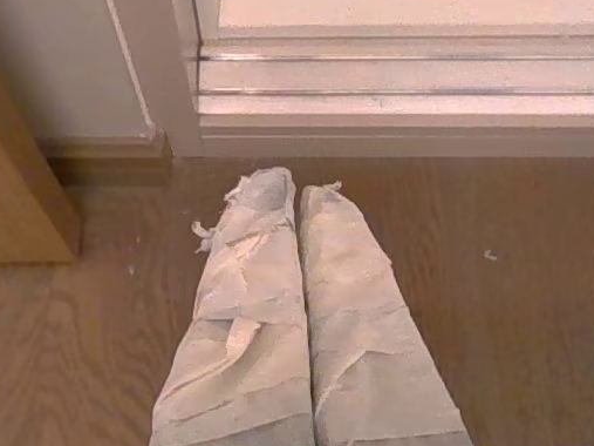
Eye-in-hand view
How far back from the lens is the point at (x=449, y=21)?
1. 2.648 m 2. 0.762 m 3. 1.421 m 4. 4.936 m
2. 0.762 m

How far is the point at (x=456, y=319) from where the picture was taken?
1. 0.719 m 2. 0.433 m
1. 0.719 m

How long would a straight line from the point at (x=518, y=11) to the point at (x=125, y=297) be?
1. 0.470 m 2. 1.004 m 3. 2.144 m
1. 0.470 m

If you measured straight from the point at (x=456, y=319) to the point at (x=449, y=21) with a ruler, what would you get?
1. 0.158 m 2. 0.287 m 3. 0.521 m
2. 0.287 m

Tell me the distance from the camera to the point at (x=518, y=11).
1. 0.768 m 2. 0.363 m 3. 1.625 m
1. 0.768 m

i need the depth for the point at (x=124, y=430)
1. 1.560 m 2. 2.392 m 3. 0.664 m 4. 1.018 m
3. 0.664 m

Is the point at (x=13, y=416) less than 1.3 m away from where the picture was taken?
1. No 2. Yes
2. Yes

